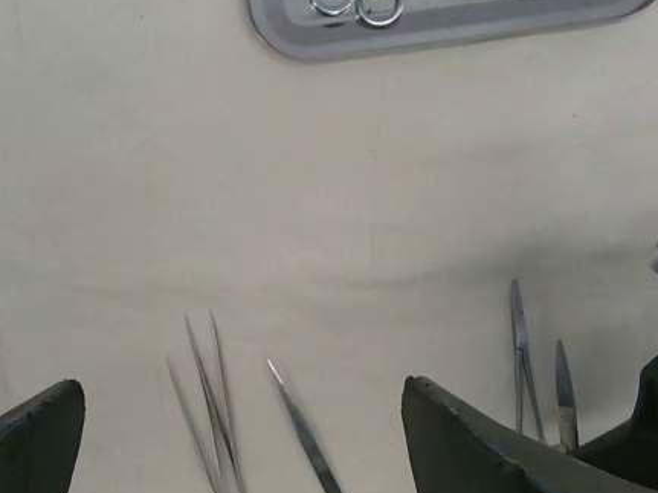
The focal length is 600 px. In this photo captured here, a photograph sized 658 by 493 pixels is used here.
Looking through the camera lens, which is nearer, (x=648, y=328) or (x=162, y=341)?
(x=162, y=341)

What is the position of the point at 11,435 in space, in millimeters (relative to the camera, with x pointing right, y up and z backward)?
(-56, -33, -98)

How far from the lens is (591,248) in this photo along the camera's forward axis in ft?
1.256

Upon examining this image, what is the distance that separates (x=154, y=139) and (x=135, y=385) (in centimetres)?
15.1

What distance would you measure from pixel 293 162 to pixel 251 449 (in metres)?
0.181

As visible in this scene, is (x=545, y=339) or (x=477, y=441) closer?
(x=477, y=441)

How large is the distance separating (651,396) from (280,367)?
0.199m

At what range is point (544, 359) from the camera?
0.384m

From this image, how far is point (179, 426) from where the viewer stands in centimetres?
36.3

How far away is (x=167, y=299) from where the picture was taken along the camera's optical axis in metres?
0.357

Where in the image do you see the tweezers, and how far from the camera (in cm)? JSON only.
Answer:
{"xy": [214, 423], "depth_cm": 36.4}

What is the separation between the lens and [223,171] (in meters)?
0.356

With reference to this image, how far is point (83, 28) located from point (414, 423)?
312mm

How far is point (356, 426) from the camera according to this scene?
37.4 cm

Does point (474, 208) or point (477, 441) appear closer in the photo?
point (477, 441)

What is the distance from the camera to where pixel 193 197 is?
35.5 cm

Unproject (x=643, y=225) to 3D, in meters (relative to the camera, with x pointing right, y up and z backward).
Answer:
(0.193, 0.012, -0.385)

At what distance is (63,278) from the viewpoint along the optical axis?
350 mm
